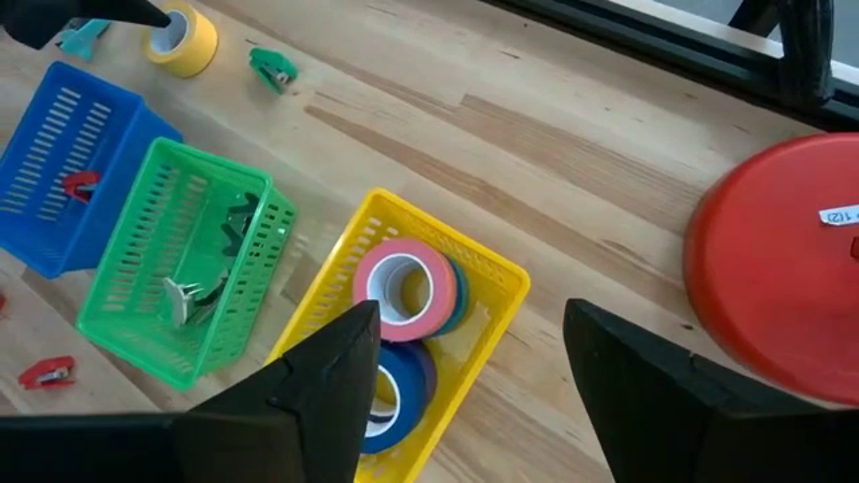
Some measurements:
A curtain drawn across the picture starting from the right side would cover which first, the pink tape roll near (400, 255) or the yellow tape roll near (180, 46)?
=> The pink tape roll
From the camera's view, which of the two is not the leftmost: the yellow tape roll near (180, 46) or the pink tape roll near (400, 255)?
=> The pink tape roll
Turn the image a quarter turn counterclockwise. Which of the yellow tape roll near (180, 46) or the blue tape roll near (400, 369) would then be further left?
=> The yellow tape roll
